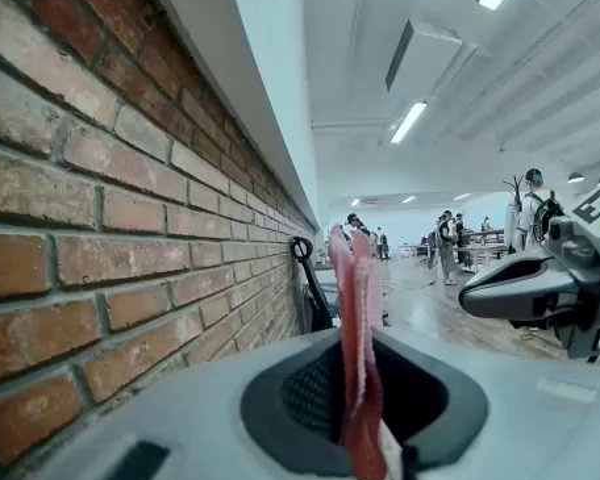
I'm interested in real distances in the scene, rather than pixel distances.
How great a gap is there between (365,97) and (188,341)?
10.632 feet

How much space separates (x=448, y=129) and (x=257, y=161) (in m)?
4.05

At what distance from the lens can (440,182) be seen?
338.3 cm

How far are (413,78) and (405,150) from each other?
2028 millimetres

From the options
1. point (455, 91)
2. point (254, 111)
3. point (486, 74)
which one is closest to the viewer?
point (254, 111)

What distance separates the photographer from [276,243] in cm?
105.1

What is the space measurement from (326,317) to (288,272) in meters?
0.38

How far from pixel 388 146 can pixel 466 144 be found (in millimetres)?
1887

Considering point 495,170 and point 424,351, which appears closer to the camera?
point 424,351

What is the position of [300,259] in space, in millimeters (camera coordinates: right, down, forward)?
(2, 137, 1388)

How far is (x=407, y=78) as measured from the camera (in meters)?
1.63

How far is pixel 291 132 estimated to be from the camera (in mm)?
772

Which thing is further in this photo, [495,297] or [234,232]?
[234,232]

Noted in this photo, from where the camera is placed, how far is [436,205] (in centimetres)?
411.0

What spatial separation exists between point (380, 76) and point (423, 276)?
4.07m

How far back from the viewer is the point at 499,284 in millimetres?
122

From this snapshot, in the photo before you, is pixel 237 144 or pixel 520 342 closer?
pixel 237 144

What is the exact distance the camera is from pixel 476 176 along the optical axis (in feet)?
10.32

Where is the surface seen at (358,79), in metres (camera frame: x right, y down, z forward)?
(0.663, -2.139, 2.102)

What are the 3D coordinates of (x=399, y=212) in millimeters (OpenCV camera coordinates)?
(2384, -678, 4364)

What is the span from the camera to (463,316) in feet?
6.25

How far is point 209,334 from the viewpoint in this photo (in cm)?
39.3

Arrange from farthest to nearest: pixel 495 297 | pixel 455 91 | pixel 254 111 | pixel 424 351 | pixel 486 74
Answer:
pixel 455 91
pixel 486 74
pixel 254 111
pixel 495 297
pixel 424 351
